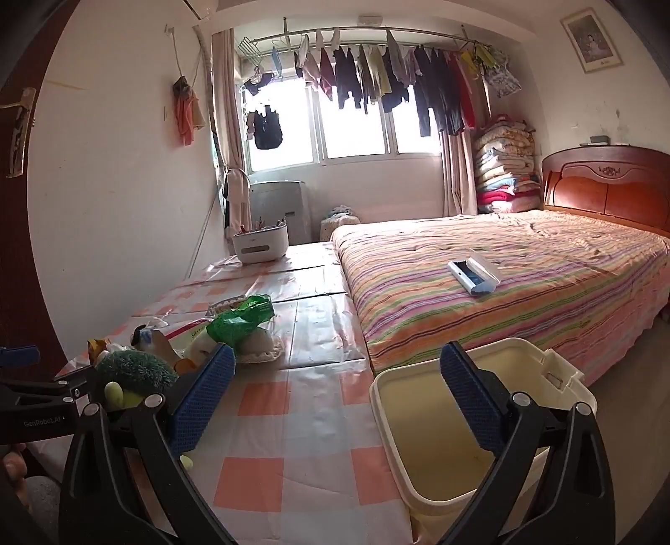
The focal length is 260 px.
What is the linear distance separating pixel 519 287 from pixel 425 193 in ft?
8.51

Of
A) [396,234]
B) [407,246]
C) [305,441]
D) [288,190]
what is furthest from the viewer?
[288,190]

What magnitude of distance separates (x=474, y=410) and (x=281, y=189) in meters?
2.37

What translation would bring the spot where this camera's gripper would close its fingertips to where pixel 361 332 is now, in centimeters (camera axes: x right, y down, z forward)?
(4.0, 5.7, 28.7)

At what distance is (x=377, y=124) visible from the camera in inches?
98.78

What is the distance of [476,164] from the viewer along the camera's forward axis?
7.436 ft

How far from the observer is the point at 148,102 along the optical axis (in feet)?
2.58

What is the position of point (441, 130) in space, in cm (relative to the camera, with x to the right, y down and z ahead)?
(102.5, -141.2, 207.2)

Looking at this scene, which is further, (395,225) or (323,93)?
(323,93)

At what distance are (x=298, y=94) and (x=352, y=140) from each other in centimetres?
83.7

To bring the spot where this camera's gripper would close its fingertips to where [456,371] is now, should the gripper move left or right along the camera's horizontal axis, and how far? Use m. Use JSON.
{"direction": "right", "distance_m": 0.048}

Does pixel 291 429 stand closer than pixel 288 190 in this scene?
Yes

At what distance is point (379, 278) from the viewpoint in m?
0.60

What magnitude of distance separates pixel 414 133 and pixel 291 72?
1.51 metres

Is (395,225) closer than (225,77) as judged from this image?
Yes

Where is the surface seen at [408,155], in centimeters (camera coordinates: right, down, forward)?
(80.3, -135.0, 260.3)

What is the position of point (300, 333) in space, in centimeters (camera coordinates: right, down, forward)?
(-6.3, 10.1, 43.7)

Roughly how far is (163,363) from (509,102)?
3.17m

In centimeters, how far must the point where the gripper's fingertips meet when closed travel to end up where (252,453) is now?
18.8

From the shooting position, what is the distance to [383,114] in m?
2.46

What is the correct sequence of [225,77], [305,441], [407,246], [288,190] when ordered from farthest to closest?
[288,190], [225,77], [407,246], [305,441]

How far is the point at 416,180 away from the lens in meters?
2.69

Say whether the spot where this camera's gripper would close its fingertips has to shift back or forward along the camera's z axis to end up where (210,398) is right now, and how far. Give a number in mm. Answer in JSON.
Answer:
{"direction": "back", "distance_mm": 46}

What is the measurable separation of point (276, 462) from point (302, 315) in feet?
1.07

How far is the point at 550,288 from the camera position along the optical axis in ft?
1.27

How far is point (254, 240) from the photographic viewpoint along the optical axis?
3.078ft

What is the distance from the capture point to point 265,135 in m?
1.77
